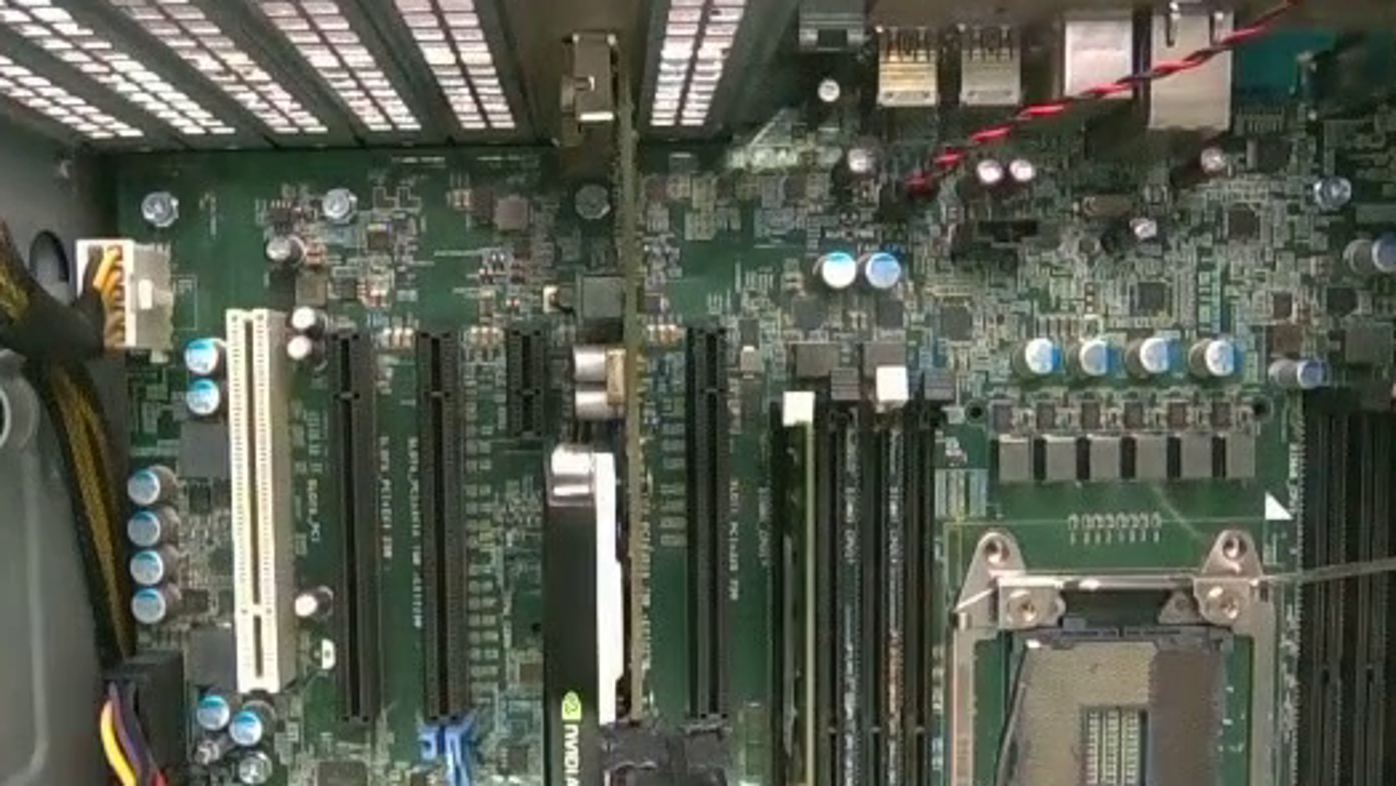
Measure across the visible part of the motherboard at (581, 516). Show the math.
True span: about 27.1 cm
Edges: (131, 516), (1304, 516)
Span in pixels = 1304 - 131 = 1173 px
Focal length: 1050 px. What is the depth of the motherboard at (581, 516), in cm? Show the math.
Depth = focal length * true span / span in pixels = 1050 * 27.1 / 1173 = 24.3 cm
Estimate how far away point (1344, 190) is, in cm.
23.7
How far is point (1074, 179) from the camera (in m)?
0.239
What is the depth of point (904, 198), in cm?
22.7
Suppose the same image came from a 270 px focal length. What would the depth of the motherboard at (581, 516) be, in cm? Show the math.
Depth = focal length * true span / span in pixels = 270 * 27.1 / 1173 = 6.2 cm
